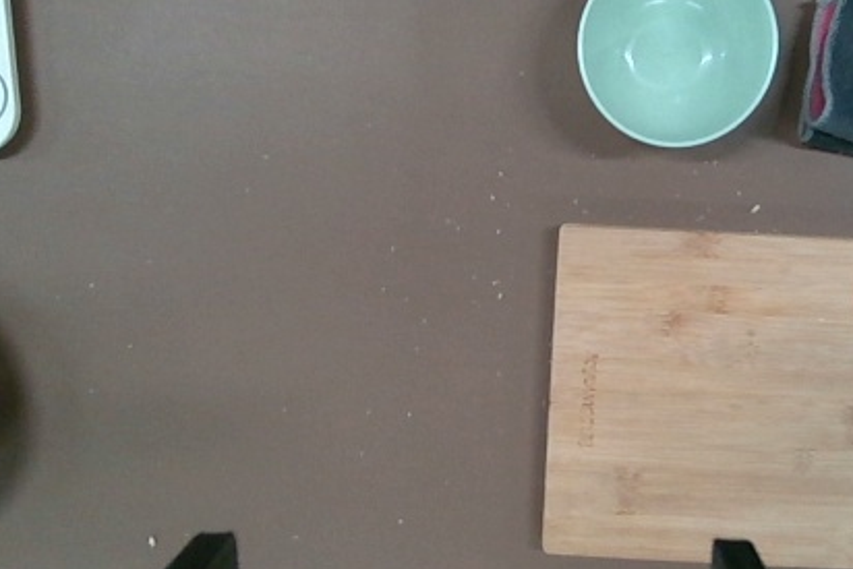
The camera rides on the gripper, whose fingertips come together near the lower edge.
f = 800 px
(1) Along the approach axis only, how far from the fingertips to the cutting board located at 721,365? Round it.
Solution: That'd be 15 inches.
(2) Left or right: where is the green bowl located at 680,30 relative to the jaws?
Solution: I'm going with right.
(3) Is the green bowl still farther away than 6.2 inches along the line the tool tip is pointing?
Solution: Yes.
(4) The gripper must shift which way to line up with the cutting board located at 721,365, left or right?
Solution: Right, that's it.
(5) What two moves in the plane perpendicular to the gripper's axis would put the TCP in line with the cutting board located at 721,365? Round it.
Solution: It's 6 inches to the right and 2 inches down.
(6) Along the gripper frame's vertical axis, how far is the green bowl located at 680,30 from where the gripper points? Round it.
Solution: The up/down offset of the green bowl located at 680,30 from the tool axis, in the gripper frame, is 7 inches up.
